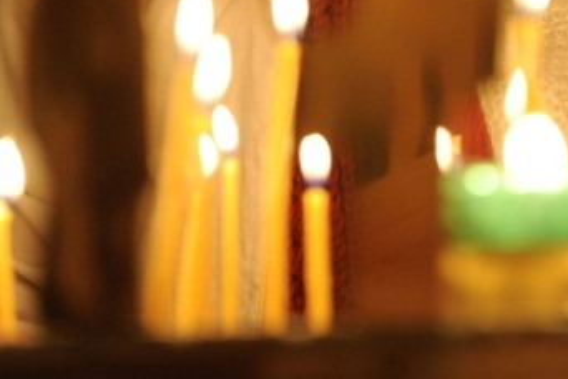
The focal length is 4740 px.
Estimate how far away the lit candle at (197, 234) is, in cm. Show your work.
Edge pixels: (202, 131), (193, 336)
True size: about 7.9 cm
Size in the image = sqrt((202 - 193)^2 + (336 - 131)^2) = 205 px
Depth = focal length * true size / size in the image = 4740 * 7.9 / 205 = 182.7 cm
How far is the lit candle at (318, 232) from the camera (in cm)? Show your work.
Edge pixels: (314, 132), (316, 333)
True size: about 7.7 cm
Size in the image = sqrt((316 - 314)^2 + (333 - 132)^2) = 201 px
Depth = focal length * true size / size in the image = 4740 * 7.7 / 201 = 181.6 cm
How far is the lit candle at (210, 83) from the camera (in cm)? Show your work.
Edge pixels: (217, 32), (199, 134)
True size: about 4.1 cm
Size in the image = sqrt((217 - 199)^2 + (134 - 32)^2) = 104 px
Depth = focal length * true size / size in the image = 4740 * 4.1 / 104 = 186.9 cm
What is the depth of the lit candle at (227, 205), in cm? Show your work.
Edge pixels: (224, 104), (234, 333)
True size: about 9.1 cm
Size in the image = sqrt((234 - 224)^2 + (333 - 104)^2) = 229 px
Depth = focal length * true size / size in the image = 4740 * 9.1 / 229 = 188.4 cm
